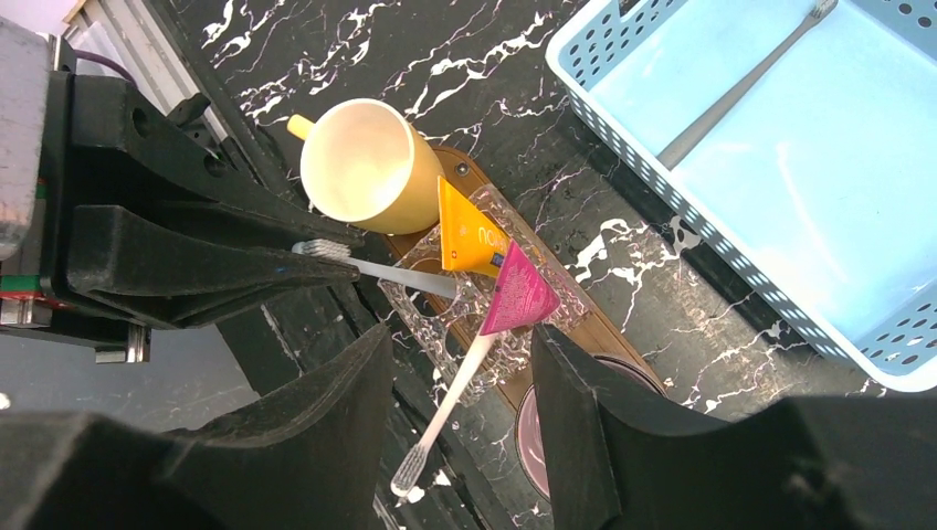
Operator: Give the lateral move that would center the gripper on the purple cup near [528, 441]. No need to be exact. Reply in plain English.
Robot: 4 centimetres right.
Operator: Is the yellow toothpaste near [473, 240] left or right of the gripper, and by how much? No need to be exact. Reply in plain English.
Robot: Estimate: 1 centimetre right.
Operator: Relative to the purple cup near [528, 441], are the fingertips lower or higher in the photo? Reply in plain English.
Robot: In the photo, the fingertips appear higher than the purple cup near [528, 441].
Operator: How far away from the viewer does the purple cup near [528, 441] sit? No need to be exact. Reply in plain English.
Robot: 27 centimetres from the camera.
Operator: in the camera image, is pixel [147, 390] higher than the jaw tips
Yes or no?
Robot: No.
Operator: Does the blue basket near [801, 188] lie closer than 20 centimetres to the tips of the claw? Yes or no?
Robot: No
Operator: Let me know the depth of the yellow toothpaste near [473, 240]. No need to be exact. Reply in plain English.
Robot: Approximately 26 centimetres.
